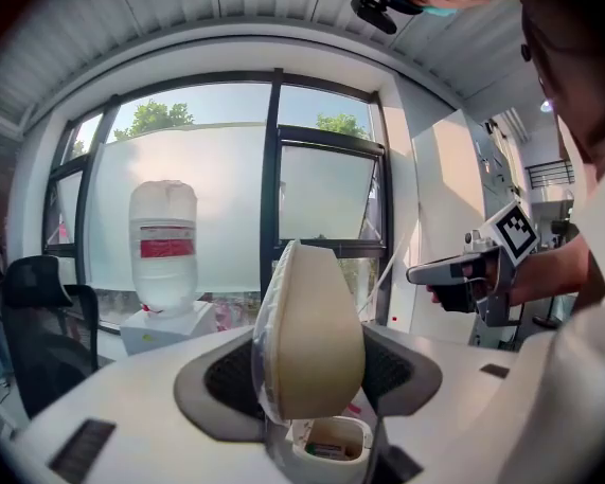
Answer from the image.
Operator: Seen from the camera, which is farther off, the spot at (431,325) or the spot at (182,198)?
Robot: The spot at (431,325).
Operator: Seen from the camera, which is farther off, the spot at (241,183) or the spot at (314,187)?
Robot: The spot at (314,187).
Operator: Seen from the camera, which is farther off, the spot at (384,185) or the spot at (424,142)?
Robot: The spot at (384,185).
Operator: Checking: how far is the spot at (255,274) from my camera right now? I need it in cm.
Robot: 105.9cm.
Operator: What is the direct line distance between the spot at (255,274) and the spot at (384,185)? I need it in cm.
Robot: 118.8cm.
